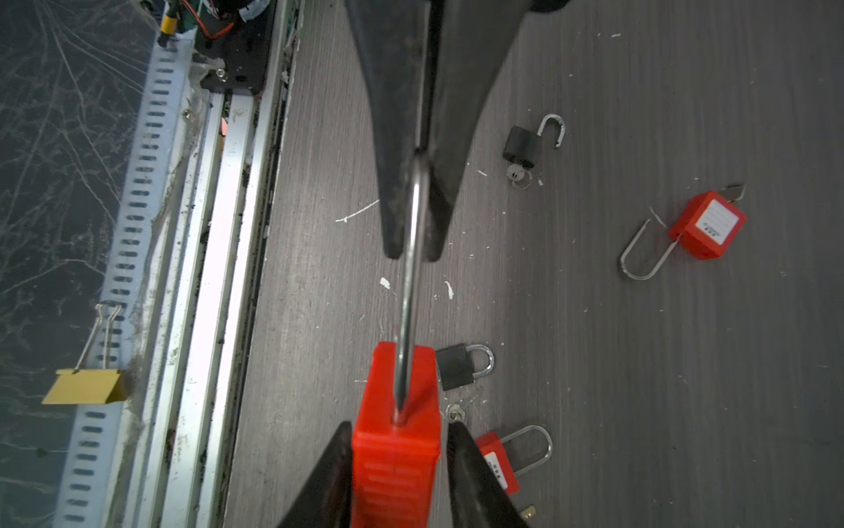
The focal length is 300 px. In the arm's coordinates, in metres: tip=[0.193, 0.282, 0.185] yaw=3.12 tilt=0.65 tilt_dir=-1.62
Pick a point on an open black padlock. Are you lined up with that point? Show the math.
Open black padlock: pixel (523, 142)
Going straight down, the gripper lands at: (399, 435)
Error right in the image: about 0.122 m
Error up in the image: about 0.193 m
Image right, in the arm's axes = (cos(yaw), sin(yaw)) = (cos(3.12), sin(3.12)) = (-1.000, 0.022)
Image up, in the arm's axes = (-sin(yaw), cos(yaw)) = (-0.022, -1.000)
Move = error right * image right + error up * image up = 0.122 * (-1.000, 0.022) + 0.193 * (-0.022, -1.000) = (-0.126, -0.190) m
Goal = tip + move = (0.193, 0.282) + (-0.126, -0.190) = (0.067, 0.092) m
Length of the move = sqrt((-0.126)^2 + (-0.190)^2) = 0.228 m
Lined up (within 0.02 m)? 0.228 >= 0.02, so no
